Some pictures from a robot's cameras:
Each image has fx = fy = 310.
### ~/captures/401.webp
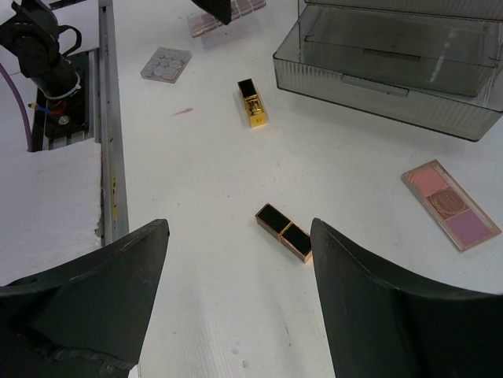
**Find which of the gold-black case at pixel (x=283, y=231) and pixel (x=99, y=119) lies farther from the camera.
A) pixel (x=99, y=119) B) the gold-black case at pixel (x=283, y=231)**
A

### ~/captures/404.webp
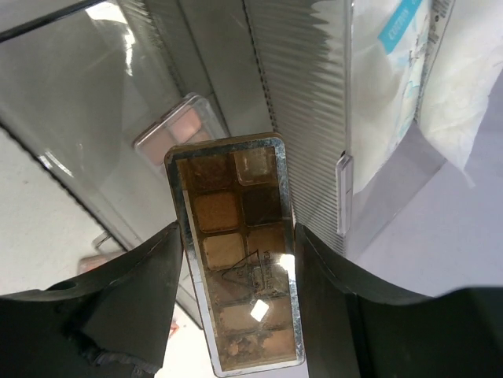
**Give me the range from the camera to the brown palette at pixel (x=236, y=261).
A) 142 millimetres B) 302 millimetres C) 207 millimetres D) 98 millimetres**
A

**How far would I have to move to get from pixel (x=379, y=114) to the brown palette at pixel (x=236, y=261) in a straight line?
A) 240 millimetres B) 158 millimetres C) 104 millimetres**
C

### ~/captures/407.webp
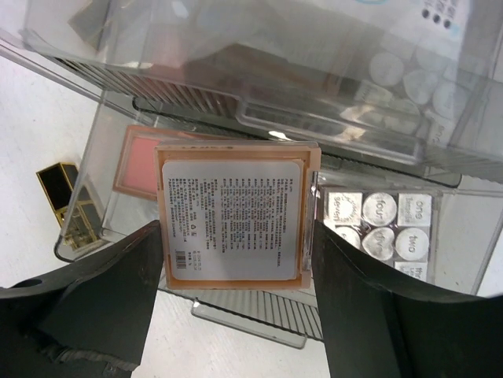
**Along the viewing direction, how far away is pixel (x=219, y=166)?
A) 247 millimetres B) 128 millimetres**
B

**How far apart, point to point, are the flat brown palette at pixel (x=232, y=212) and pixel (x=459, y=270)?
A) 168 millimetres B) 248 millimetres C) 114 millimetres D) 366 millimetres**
B

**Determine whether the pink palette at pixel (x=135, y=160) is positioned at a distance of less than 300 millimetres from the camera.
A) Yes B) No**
A

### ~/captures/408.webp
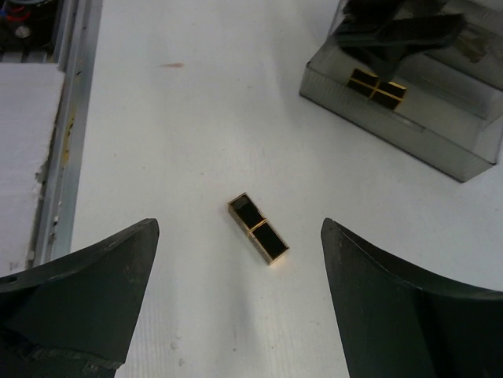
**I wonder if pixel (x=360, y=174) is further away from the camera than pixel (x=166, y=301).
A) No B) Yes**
B

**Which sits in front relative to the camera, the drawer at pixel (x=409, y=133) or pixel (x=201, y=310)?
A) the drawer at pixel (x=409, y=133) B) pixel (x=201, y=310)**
B

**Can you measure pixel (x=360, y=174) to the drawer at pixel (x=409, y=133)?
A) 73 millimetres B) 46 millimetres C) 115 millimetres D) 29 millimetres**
A

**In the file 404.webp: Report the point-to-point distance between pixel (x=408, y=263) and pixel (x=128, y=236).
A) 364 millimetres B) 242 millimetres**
A

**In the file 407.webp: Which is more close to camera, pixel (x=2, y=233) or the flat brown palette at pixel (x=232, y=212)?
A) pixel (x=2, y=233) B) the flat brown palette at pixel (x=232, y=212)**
B

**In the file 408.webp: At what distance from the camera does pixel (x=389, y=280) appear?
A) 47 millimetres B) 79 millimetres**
B

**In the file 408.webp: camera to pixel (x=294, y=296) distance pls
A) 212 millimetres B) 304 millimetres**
B

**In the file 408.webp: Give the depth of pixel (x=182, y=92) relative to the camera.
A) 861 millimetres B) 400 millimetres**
B

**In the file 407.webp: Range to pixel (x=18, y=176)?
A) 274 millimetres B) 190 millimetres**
A

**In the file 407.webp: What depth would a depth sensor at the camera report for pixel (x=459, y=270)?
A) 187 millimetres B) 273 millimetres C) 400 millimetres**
B

